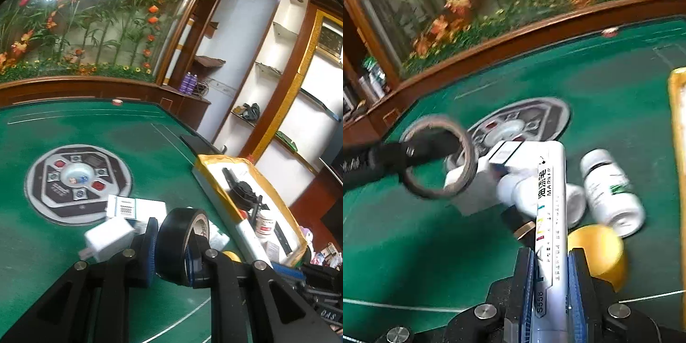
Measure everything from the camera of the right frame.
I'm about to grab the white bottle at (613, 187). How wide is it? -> I'd estimate 36 millimetres.
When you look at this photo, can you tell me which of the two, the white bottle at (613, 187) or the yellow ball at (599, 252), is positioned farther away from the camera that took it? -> That's the white bottle.
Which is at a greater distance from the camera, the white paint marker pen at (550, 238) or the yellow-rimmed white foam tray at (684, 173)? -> It's the yellow-rimmed white foam tray.
